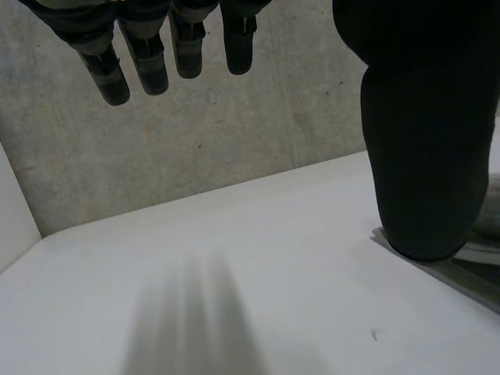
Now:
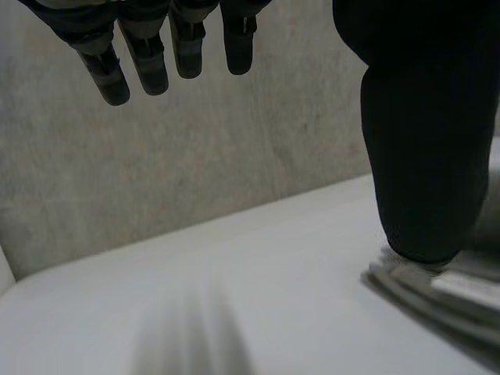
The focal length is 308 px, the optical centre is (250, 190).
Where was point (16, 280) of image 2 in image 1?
[42, 236]
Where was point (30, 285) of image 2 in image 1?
[55, 240]
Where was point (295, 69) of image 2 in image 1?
[320, 32]
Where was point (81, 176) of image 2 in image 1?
[102, 136]
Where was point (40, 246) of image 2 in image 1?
[63, 204]
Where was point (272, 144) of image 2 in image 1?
[292, 110]
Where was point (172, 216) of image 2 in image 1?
[190, 180]
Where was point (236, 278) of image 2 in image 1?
[257, 235]
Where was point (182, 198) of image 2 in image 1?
[201, 162]
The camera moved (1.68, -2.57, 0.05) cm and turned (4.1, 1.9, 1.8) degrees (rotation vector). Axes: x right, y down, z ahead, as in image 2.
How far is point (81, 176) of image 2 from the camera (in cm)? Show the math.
Same point in image 1: (102, 136)
Lens distortion: small
With the camera's turn undone = (102, 136) rotated by (-4.1, -1.9, -1.8) degrees = (89, 163)
Disparity in y = 163 − 176 = -13 px
Pixels from centre = 163 − 190 = -27 px
Depth = (focal length × move down − pixels from centre × move ahead) / disparity = (308 × (-2.57) − (-27) × 0.05) / (-13) = (-791.56 − (-1.35)) / (-13) = -790.21 / (-13) = 60.8 cm
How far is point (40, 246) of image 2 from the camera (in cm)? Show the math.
Same point in image 1: (63, 204)
Lens distortion: small
With the camera's turn undone = (63, 204) rotated by (-4.1, -1.9, -1.8) degrees = (48, 233)
Disparity in y = 233 − 246 = -13 px
Pixels from centre = 233 − 190 = 43 px
Depth = (focal length × move down − pixels from centre × move ahead) / disparity = (308 × (-2.57) − 43 × 0.05) / (-13) = (-791.56 − 2.15) / (-13) = -793.71 / (-13) = 61.1 cm
